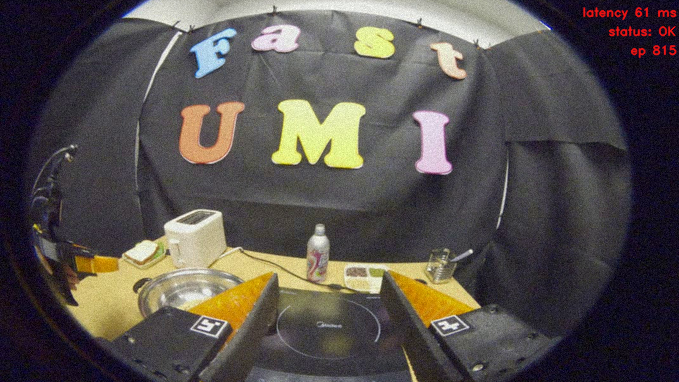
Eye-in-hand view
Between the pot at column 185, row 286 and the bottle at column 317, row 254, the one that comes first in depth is the pot.
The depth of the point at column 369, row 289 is 51 cm.
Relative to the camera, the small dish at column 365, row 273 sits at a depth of 60 cm.
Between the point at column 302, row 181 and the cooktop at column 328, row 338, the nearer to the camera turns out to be the cooktop at column 328, row 338.
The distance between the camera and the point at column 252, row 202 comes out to 77 cm.
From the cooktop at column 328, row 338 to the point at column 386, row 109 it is 89 cm.
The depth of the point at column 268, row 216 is 78 cm.
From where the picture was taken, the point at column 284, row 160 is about 78 cm away.
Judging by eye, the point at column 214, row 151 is 71 cm from the camera.
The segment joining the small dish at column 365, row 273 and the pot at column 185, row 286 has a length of 52 cm.
